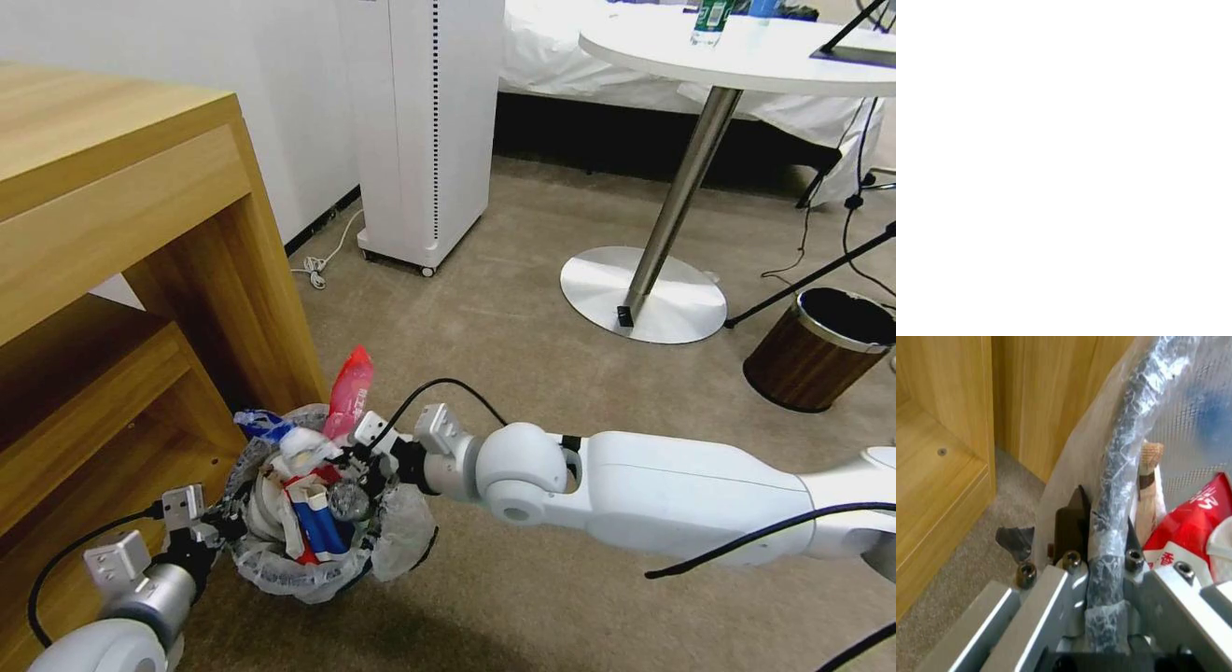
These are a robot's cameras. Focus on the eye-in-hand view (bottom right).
**Question:** Which one is more distant from the lens: the surface at (x=1094, y=381) or the surface at (x=1062, y=564)?
1) the surface at (x=1062, y=564) 2) the surface at (x=1094, y=381)
**Answer:** 2

**Question:** How far back from the lens is the red-white carton at (x=1188, y=526)?
1) 18 cm 2) 32 cm 3) 10 cm
**Answer:** 1

**Question:** Please give distance of the red-white carton at (x=1188, y=526) from the surface at (x=1012, y=359).
1) 35 cm 2) 74 cm
**Answer:** 1

